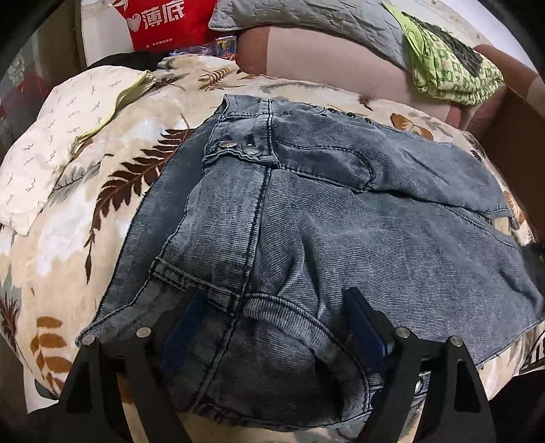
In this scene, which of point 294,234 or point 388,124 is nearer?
point 294,234

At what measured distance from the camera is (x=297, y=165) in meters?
0.162

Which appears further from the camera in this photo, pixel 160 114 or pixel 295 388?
pixel 160 114

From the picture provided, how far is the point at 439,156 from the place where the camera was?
251 mm

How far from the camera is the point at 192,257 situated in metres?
0.119

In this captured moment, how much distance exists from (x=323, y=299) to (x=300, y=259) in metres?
0.026

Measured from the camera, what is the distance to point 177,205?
14.8cm

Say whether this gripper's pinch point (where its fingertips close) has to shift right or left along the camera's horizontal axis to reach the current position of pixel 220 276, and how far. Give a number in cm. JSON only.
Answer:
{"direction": "left", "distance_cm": 2.8}

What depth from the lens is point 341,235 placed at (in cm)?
13.3

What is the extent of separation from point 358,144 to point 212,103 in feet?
0.836

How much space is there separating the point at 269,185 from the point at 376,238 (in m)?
0.086

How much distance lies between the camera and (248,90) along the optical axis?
0.336m

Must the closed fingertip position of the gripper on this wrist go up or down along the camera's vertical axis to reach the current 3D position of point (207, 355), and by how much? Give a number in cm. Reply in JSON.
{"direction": "down", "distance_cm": 3.0}

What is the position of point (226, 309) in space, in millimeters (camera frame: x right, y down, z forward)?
(-24, 41, 107)

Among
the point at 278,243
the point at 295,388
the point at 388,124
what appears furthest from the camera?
the point at 388,124

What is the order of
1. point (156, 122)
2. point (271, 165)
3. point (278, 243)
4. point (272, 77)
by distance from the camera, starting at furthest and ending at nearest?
point (272, 77) > point (156, 122) > point (271, 165) > point (278, 243)

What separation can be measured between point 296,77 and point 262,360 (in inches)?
24.46

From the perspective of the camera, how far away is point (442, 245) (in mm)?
144

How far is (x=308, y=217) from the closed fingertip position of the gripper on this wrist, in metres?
0.052

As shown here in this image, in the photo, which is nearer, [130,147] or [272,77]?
[130,147]

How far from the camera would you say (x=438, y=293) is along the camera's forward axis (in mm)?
118

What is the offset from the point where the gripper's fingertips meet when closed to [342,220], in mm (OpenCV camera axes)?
(51, -45, 14)

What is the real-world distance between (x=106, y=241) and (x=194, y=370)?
111 mm

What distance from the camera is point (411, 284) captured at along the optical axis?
12.0cm

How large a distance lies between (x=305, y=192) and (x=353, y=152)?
66 millimetres

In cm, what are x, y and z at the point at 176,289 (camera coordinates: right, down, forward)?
(-5.7, 3.3, 11.3)

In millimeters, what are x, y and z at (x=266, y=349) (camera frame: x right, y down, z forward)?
(-2, 60, 97)
